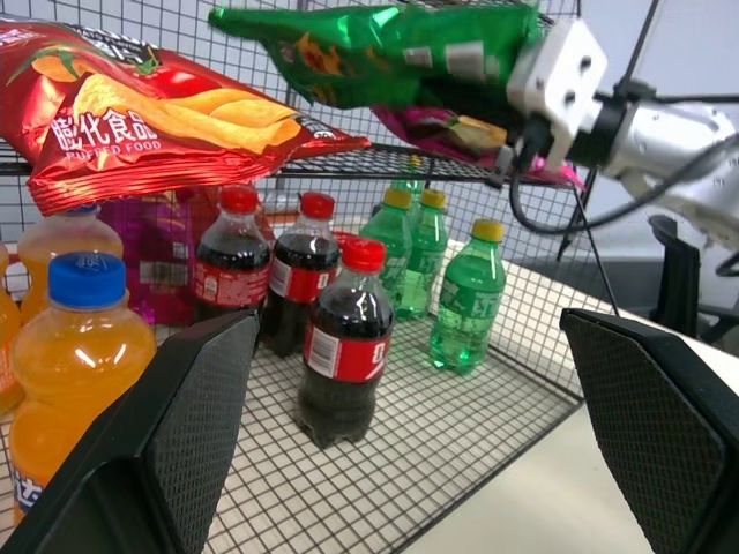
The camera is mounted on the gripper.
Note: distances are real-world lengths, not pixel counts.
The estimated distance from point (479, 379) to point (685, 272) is 82 centimeters.
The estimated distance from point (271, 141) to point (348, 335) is 14 centimeters.
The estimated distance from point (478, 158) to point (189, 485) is 27 centimeters.
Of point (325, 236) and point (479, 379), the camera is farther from point (479, 379).
